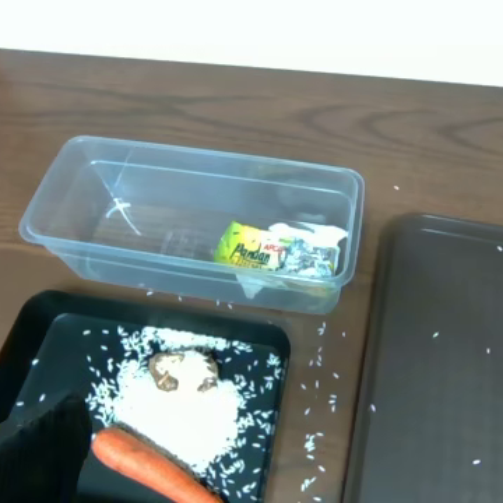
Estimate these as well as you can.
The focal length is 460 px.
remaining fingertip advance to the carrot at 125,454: 204 mm.
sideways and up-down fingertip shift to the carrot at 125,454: Left: 158 mm and down: 260 mm.
